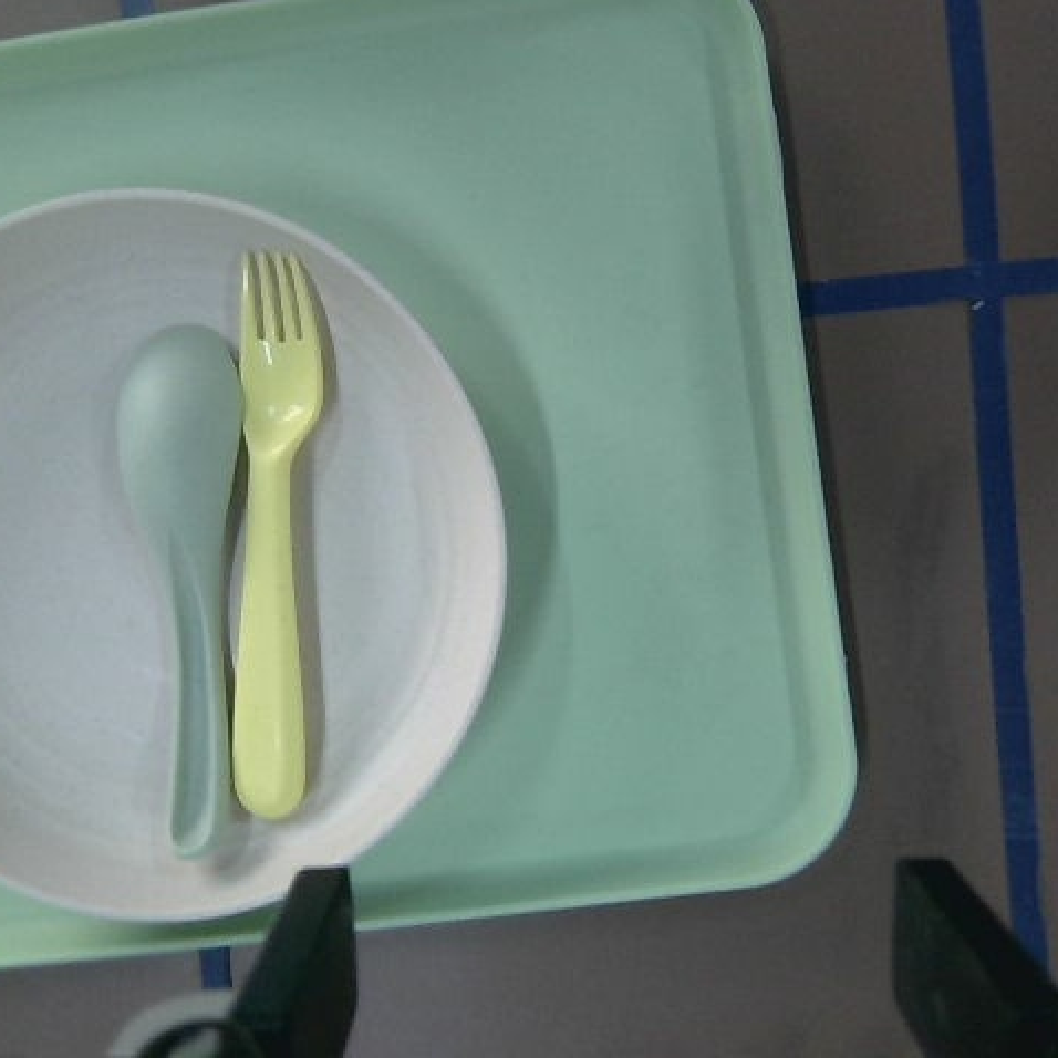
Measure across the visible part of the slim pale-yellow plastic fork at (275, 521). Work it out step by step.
Physical span ~ 15.9 cm
Opposite edges: (267, 817), (284, 255)
Span in pixels = sqrt((284 - 267)**2 + (817 - 255)**2) = 562 px
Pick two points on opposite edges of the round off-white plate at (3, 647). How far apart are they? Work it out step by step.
Physical span ~ 20.1 cm
Opposite edges: (167, 191), (167, 919)
Span in pixels = 919 - 191 = 728 px
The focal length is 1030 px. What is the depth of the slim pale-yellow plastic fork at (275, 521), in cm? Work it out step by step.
Depth = focal length * physical span / span in pixels = 1030 * 15.9 / 562 = 29.1 cm
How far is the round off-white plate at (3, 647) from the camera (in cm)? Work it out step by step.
Depth = focal length * physical span / span in pixels = 1030 * 20.1 / 728 = 28.4 cm
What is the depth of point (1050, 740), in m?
0.30
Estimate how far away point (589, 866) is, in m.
0.30
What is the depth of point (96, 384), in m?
0.30
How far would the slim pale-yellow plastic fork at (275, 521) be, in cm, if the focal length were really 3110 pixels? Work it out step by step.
Depth = focal length * physical span / span in pixels = 3110 * 15.9 / 562 = 88.0 cm
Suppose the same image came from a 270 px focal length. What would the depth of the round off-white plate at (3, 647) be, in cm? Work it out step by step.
Depth = focal length * physical span / span in pixels = 270 * 20.1 / 728 = 7.5 cm
